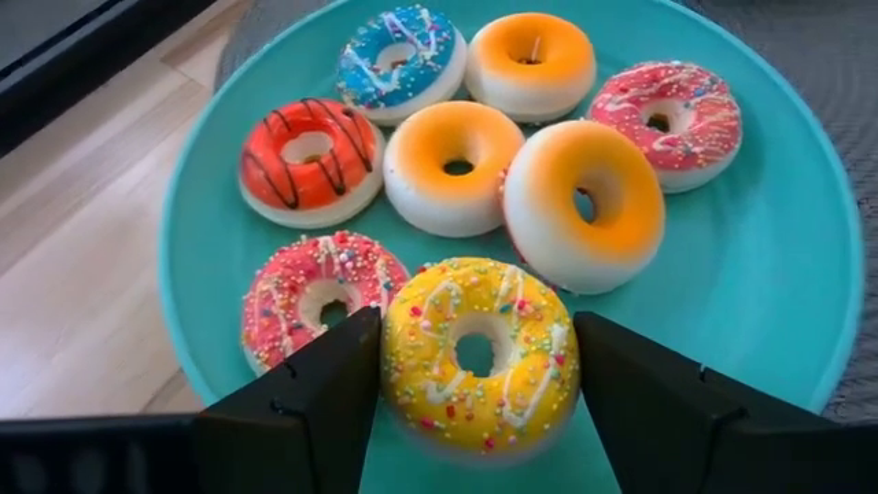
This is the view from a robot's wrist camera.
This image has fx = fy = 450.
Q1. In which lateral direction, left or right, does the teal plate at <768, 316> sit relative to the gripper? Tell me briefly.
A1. I'd say right.

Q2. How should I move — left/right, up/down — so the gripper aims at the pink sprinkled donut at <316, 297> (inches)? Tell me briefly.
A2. The offset is 1.8 inches to the left and 0.0 inches up.

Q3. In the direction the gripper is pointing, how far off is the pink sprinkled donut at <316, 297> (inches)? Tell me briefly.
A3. 0.6 inches along the approach axis.

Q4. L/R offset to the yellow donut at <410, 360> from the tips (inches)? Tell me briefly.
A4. It's 0.7 inches to the left.

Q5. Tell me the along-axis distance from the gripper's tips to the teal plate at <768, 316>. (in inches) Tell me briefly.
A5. 0.3 inches or so.

